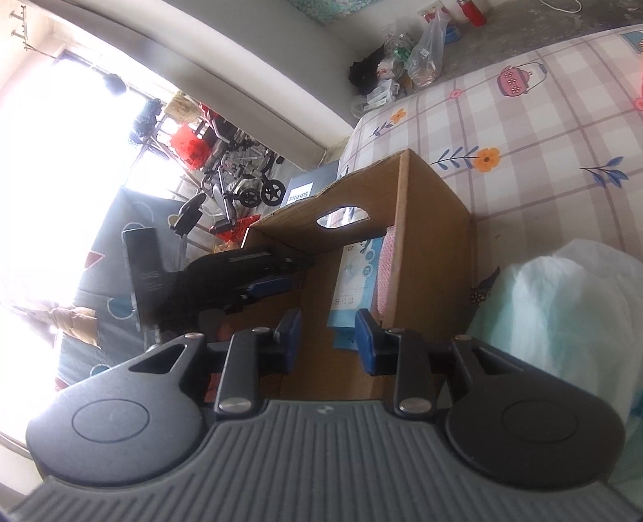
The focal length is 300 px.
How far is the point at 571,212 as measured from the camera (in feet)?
0.743

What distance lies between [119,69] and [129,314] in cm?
233.8

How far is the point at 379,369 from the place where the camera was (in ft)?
0.301

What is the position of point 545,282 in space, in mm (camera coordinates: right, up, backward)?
(130, -14, -142)

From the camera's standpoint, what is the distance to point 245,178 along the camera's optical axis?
7.474 feet

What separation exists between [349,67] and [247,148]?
893 millimetres

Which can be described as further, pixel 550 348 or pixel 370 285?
pixel 370 285

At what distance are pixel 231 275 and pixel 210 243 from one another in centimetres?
256.7

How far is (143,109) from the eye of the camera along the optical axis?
2.031 m

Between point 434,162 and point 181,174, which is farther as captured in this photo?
point 181,174

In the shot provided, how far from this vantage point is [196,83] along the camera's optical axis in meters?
1.389

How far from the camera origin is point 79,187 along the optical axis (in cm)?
205.2

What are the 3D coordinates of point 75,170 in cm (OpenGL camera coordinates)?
(-227.7, 79.8, -202.1)

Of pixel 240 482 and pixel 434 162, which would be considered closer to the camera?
pixel 240 482

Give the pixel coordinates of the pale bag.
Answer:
[566, 322]

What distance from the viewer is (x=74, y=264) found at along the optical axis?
1.977 m

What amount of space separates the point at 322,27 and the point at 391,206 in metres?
1.859

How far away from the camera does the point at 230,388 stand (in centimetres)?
6.4
